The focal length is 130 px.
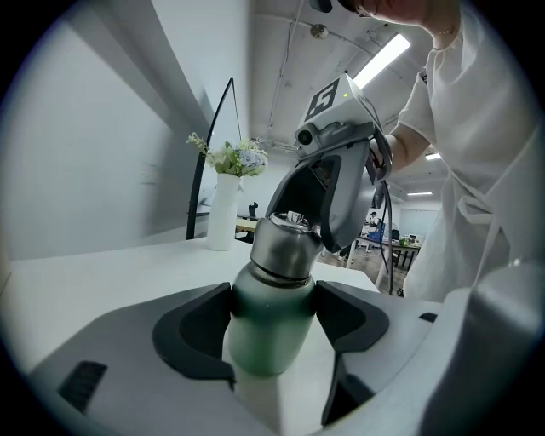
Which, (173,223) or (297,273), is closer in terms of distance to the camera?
(297,273)

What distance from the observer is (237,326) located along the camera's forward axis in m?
0.088

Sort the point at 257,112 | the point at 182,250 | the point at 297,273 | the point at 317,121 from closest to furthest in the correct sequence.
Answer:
the point at 297,273 → the point at 317,121 → the point at 182,250 → the point at 257,112

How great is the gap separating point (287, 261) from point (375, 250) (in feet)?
18.725

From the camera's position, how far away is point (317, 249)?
0.087 metres

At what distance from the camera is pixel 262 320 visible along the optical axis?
81 millimetres

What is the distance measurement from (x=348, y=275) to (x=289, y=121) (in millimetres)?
3843

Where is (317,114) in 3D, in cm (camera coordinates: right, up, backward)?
(4.9, 11.7, -11.7)

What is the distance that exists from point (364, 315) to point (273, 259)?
6.6cm

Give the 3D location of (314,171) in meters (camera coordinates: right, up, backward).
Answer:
(0.051, 0.058, -0.149)

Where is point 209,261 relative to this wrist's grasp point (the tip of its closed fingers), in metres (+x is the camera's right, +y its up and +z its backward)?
(-0.167, -0.055, -0.184)

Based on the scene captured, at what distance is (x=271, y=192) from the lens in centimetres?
473.3

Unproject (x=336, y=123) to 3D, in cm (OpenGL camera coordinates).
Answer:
(6.7, 10.0, -10.9)

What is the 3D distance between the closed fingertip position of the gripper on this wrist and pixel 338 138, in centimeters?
14.9

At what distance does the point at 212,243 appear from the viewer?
37.9 cm

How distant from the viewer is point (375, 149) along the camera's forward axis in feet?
0.336

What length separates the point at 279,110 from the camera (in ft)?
8.513

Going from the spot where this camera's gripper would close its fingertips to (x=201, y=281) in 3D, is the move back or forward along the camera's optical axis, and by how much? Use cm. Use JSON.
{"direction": "forward", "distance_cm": 9.8}

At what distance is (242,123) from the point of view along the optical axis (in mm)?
2020

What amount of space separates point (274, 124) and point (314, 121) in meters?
3.988

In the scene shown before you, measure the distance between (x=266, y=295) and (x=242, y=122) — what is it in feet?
8.864

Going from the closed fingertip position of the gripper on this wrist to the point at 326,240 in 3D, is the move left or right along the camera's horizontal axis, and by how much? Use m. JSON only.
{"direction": "right", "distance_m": 0.026}

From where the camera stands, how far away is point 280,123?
3110mm

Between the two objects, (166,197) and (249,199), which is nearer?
(166,197)

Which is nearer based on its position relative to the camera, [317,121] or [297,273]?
[297,273]

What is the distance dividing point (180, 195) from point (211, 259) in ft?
2.901

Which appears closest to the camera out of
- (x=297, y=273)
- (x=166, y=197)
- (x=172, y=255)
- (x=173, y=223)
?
(x=297, y=273)
